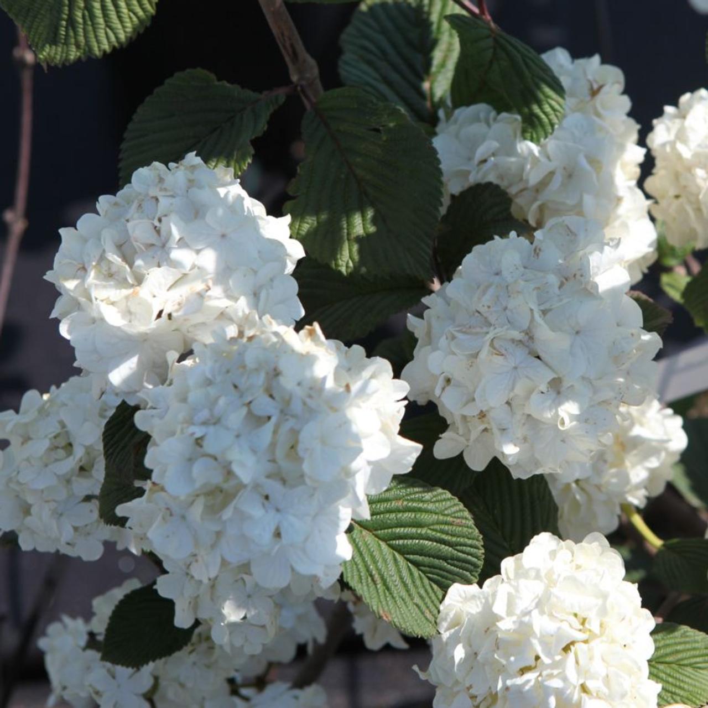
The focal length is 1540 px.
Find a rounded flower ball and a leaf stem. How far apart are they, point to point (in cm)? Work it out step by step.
Rounded flower ball: pixel (264, 470), depth ≈ 36.4 cm
Leaf stem: pixel (641, 526), depth ≈ 53.7 cm
Offset across the image ≈ 12.6 cm
Depth offset = 53.7 - 36.4 = 17.3 cm
Straight-line distance = sqrt(offset across the image^2 + depth offset^2) = sqrt(12.6^2 + 17.3^2) = 21.4 cm
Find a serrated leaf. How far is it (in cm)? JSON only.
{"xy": [366, 187], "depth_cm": 45.6}
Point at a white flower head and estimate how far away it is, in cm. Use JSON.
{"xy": [533, 350], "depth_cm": 41.3}
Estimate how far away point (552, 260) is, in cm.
41.9
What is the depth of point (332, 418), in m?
0.365
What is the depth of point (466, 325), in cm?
41.9
